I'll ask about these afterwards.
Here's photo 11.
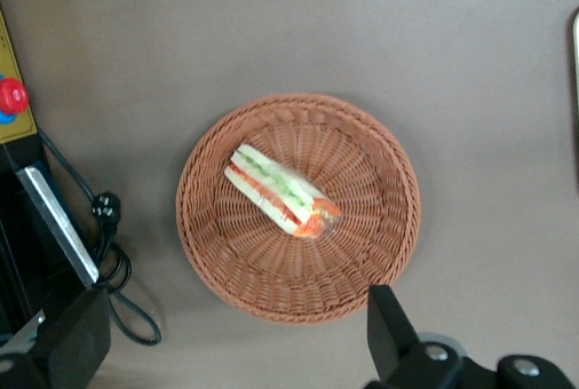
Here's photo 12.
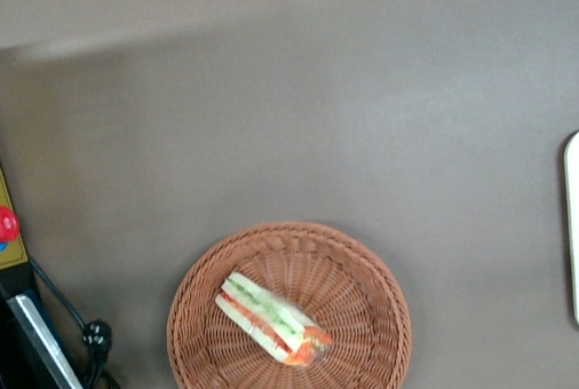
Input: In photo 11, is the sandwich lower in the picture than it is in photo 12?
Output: no
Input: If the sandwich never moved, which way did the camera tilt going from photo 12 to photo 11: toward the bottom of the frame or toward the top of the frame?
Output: toward the bottom of the frame
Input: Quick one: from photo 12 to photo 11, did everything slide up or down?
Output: up
